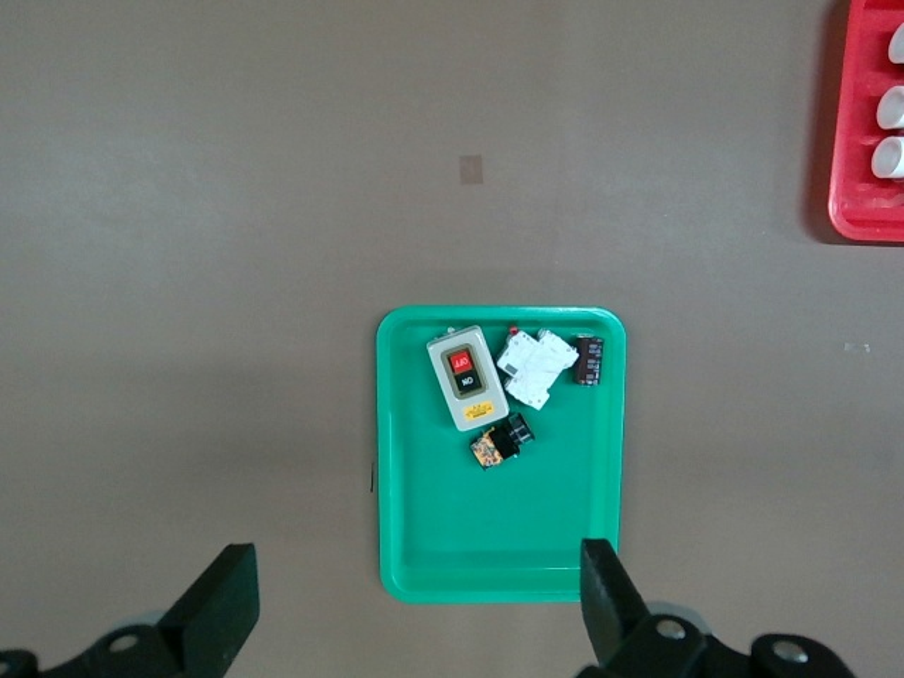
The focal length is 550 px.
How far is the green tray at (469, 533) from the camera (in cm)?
61.4
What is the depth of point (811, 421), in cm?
62.0
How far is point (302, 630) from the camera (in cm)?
64.4
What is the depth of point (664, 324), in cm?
60.2
